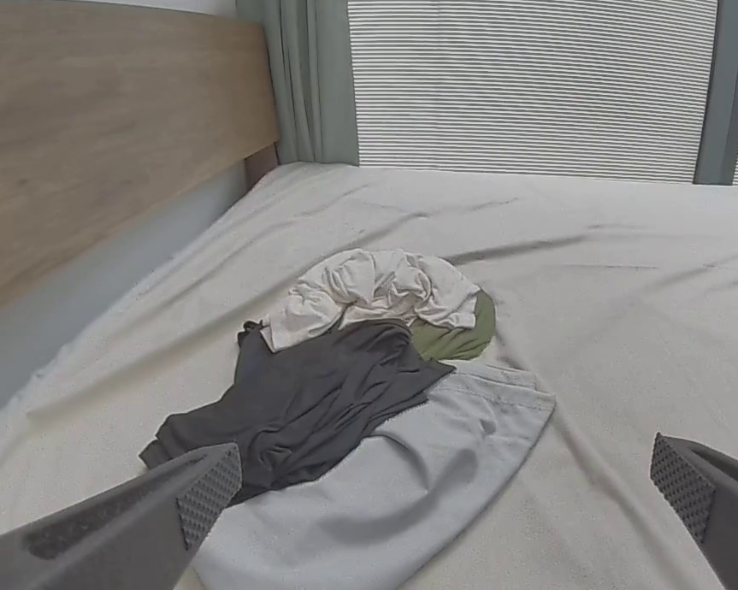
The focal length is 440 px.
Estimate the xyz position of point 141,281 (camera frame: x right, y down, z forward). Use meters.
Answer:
(-0.398, -0.015, 0.744)

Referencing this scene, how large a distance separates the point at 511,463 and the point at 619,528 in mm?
122

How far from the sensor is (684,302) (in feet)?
2.08

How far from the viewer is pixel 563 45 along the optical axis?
123.7 cm

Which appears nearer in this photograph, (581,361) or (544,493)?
(544,493)

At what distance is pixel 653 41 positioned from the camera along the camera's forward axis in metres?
1.17

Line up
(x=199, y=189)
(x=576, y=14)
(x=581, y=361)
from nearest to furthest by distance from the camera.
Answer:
1. (x=581, y=361)
2. (x=199, y=189)
3. (x=576, y=14)

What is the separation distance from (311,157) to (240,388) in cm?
110.6

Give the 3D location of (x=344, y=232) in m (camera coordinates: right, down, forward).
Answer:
(-0.054, -0.131, 0.932)

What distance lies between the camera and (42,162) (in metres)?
0.56

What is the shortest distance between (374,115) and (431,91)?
0.697 feet

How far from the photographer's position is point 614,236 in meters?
0.87

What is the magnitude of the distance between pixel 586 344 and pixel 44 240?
78.9cm

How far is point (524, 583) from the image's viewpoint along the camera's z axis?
0.32 metres

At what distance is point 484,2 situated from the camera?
1.22 meters

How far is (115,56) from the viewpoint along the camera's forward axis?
673 millimetres

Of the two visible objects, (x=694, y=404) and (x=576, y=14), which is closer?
(x=694, y=404)

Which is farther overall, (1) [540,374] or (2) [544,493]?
(1) [540,374]

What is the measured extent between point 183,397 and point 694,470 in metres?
0.54

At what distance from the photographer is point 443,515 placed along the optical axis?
0.37 m

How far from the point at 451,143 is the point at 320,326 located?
3.607ft

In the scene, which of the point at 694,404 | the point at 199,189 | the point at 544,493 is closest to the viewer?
the point at 544,493

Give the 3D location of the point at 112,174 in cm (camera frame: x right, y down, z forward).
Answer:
(-45.1, -19.3, 70.5)
